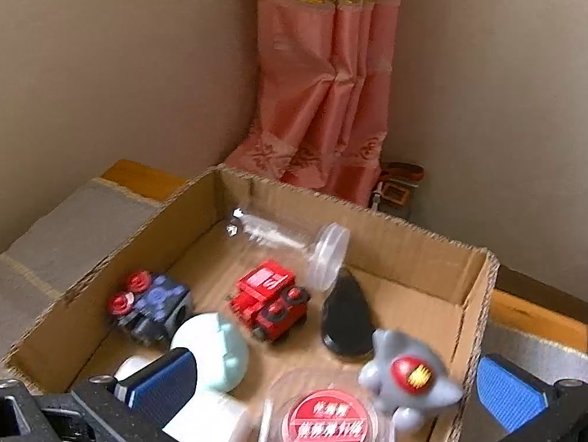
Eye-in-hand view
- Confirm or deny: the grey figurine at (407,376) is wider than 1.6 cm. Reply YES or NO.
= YES
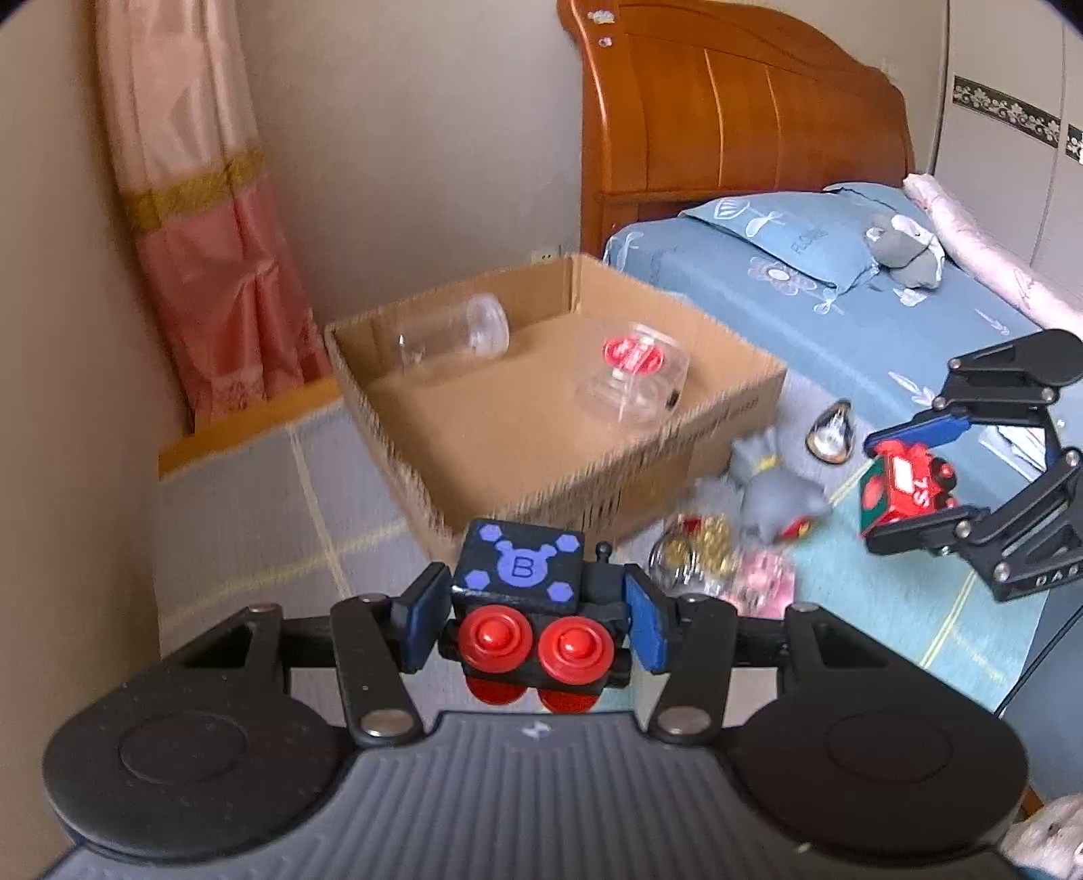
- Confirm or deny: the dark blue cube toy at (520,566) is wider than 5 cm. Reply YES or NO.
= NO
